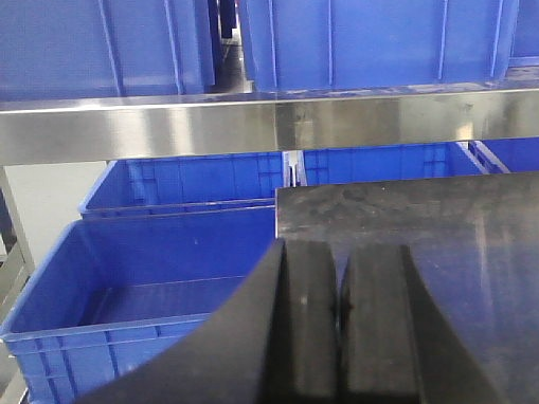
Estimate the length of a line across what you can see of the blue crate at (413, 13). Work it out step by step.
Real span ≈ 32.9 cm
Edges: (238, 13), (515, 13)
Span in the image = 515 - 238 = 277 px
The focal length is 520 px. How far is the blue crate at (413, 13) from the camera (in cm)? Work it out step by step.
Depth = focal length * real span / span in the image = 520 * 32.9 / 277 = 61.8 cm
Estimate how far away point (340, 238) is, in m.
0.50
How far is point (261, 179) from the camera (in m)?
1.48
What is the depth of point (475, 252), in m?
0.47
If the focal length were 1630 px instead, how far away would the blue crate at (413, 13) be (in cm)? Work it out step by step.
Depth = focal length * real span / span in the image = 1630 * 32.9 / 277 = 193.6 cm
